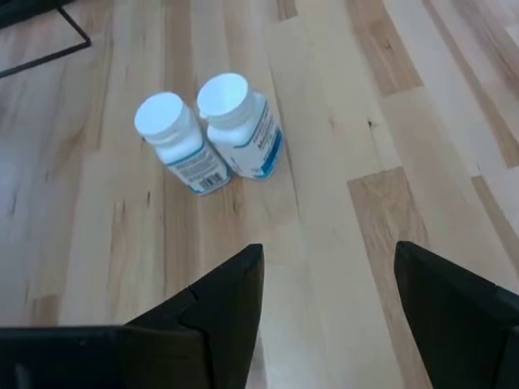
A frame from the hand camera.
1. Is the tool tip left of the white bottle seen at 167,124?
no
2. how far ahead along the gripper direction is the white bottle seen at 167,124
About 15.3 cm along the axis.
